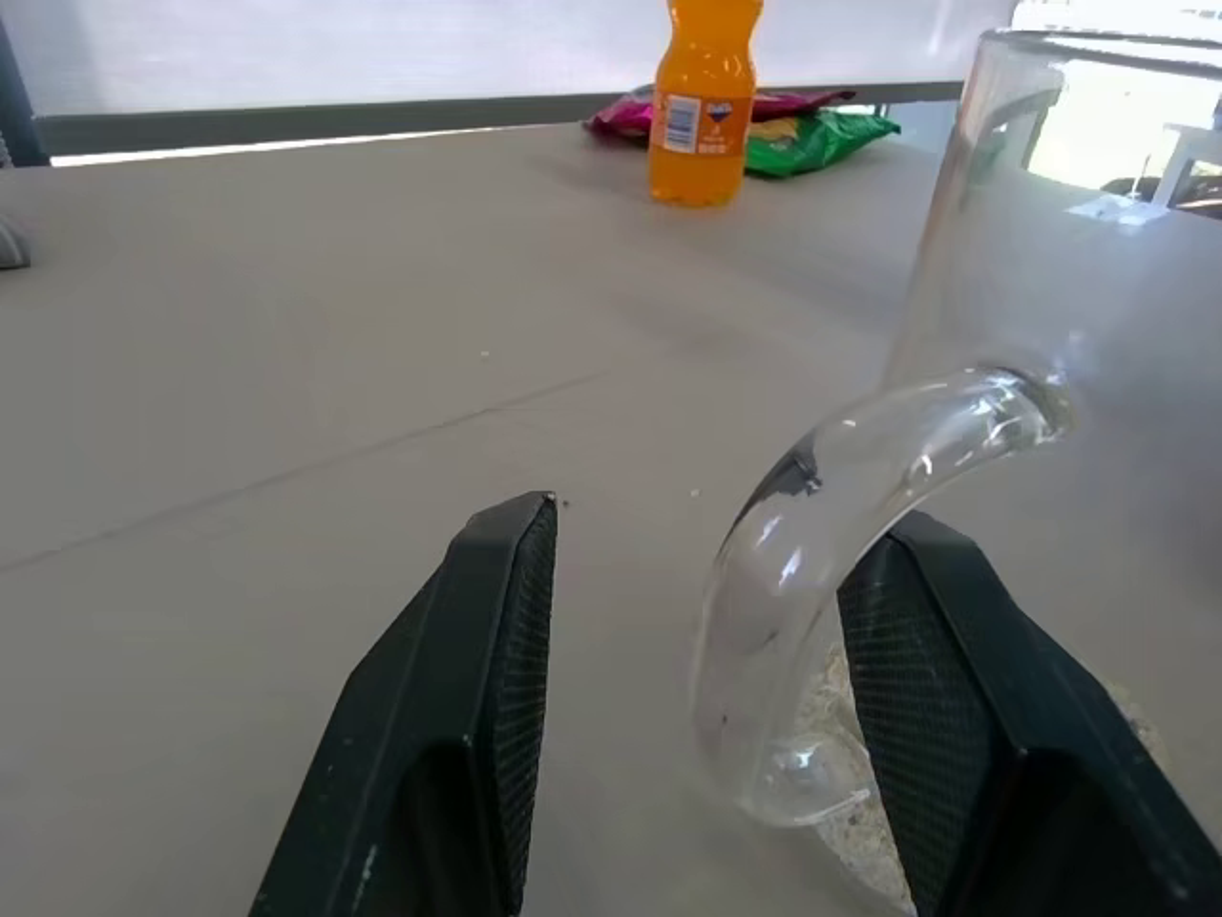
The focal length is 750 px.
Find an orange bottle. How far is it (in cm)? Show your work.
Location: (707, 75)
Edges: (656, 97), (751, 105)
Size in the image = sqrt((751 - 656)^2 + (105 - 97)^2) = 95 px
True size: about 5.9 cm
Distance = focal length * true size / size in the image = 750 * 5.9 / 95 = 46.6 cm
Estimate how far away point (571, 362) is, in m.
0.292
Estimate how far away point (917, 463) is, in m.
0.085
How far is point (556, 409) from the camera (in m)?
0.261
